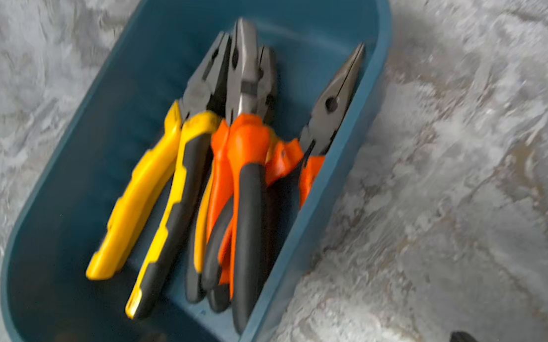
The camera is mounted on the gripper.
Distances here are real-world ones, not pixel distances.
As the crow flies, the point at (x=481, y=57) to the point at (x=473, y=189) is 3.0 inches.
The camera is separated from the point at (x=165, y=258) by 8.2 inches.
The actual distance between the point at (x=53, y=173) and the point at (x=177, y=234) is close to 3.1 inches.
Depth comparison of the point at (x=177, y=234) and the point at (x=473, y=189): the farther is the point at (x=177, y=234).
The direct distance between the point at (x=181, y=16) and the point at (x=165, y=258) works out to 6.0 inches.
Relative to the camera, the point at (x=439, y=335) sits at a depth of 6.4 inches.
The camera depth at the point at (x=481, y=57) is 7.3 inches.
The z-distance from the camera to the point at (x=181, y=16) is 9.4 inches.
